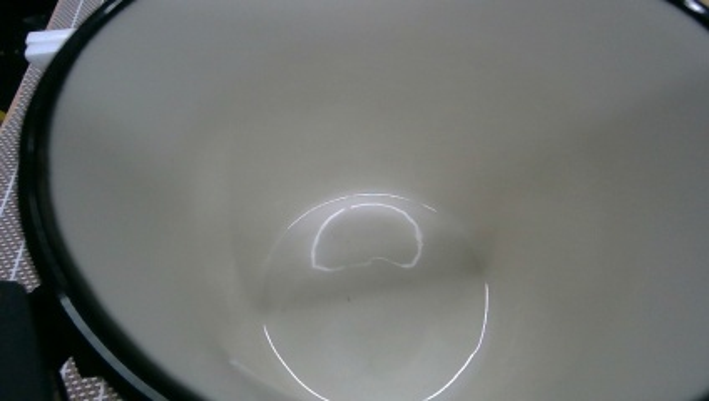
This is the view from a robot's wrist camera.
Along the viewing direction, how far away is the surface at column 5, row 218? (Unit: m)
about 0.14 m
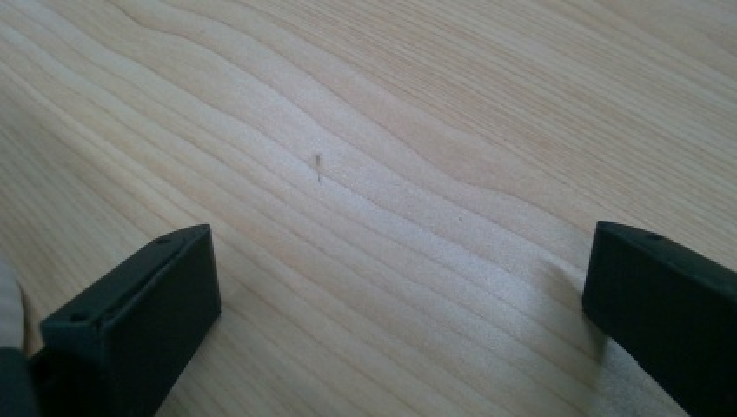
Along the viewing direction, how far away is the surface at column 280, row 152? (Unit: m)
about 0.14 m
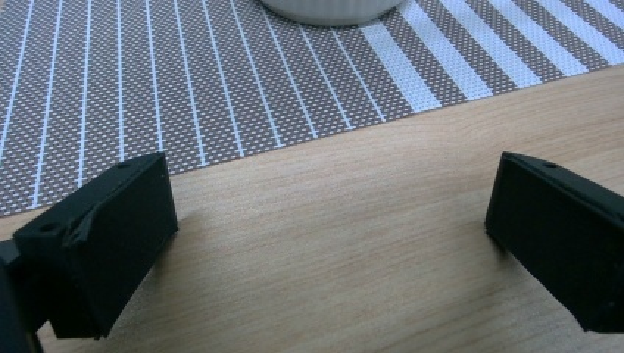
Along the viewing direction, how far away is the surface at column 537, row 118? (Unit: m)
about 0.12 m
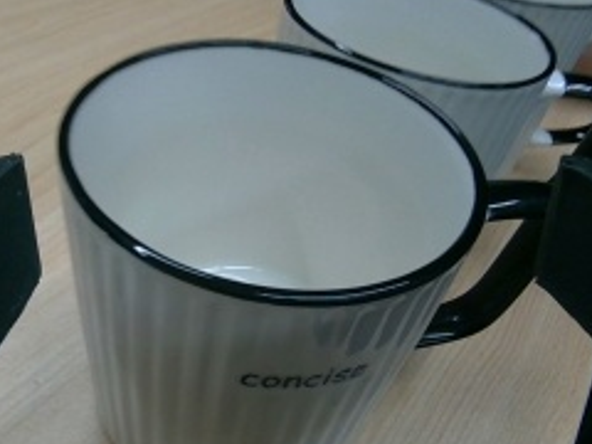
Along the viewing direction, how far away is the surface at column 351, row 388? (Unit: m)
about 0.11 m
